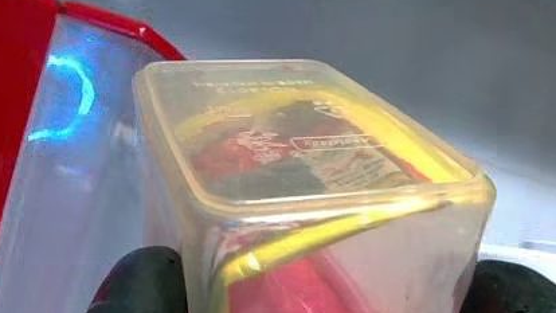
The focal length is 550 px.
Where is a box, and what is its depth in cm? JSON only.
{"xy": [325, 222], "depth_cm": 7.9}
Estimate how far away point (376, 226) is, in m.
0.080
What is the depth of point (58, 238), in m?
0.263
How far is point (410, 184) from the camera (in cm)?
9.1
